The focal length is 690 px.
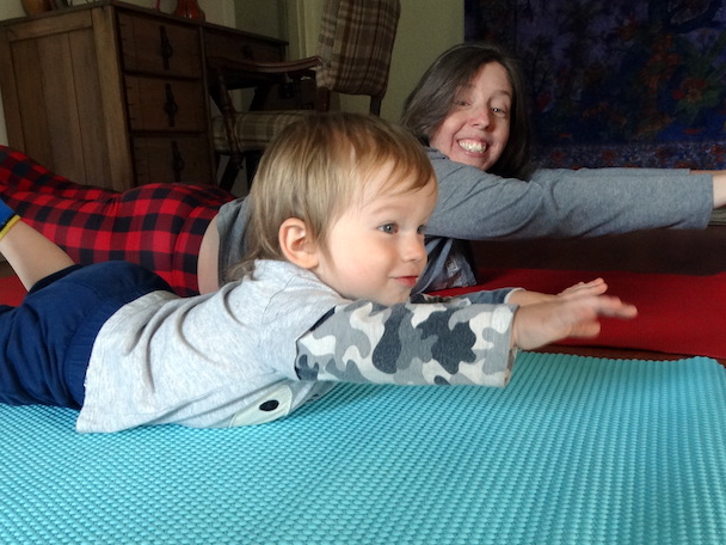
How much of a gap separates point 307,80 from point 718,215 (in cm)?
188

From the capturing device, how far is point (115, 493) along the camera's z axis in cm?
63

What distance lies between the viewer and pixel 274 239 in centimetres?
79

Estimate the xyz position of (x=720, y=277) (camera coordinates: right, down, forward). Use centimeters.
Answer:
(80, 1, 160)

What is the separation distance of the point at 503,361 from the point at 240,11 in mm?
3869

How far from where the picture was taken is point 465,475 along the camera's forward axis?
0.65 meters

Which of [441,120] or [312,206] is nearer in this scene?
[312,206]

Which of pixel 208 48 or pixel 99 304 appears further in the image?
pixel 208 48

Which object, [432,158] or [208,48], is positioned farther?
[208,48]

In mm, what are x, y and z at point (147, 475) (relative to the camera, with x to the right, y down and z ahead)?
(-211, 198, 665)

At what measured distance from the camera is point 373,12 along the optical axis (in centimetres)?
261

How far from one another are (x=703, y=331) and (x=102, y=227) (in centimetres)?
114

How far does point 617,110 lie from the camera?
11.5ft

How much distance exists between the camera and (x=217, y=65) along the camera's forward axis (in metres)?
2.52

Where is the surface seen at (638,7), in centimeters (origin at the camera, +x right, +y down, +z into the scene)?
(131, -126, 344)

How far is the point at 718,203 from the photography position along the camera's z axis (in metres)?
1.14

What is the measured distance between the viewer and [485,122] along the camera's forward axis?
1.42m

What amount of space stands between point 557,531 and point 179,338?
432 millimetres

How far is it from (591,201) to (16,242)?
0.91m

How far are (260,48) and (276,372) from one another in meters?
2.41

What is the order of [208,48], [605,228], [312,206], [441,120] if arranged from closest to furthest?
[312,206] → [605,228] → [441,120] → [208,48]

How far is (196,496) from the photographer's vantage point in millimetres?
618

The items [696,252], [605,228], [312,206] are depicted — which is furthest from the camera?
[696,252]
